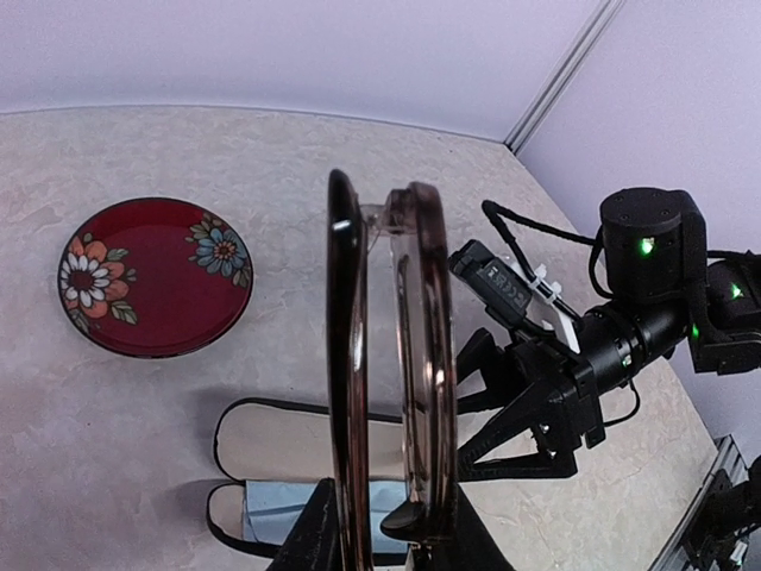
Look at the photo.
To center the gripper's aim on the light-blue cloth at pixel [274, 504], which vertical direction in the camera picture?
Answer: down
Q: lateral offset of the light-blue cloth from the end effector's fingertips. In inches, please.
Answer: 2.7in to the left
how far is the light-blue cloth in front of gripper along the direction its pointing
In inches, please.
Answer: about 3.4in
